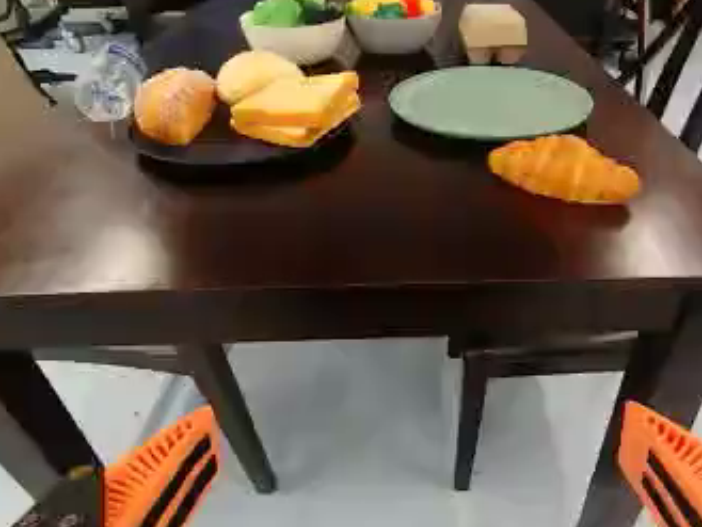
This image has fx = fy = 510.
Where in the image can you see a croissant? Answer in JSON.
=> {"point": [566, 171]}
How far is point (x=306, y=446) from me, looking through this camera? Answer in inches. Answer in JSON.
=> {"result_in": 42.5}
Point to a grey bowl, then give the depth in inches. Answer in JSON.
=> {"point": [395, 35], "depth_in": 32.4}
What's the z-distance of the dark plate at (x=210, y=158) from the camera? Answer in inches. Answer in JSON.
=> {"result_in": 21.8}
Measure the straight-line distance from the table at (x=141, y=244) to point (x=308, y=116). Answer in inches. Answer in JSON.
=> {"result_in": 8.6}
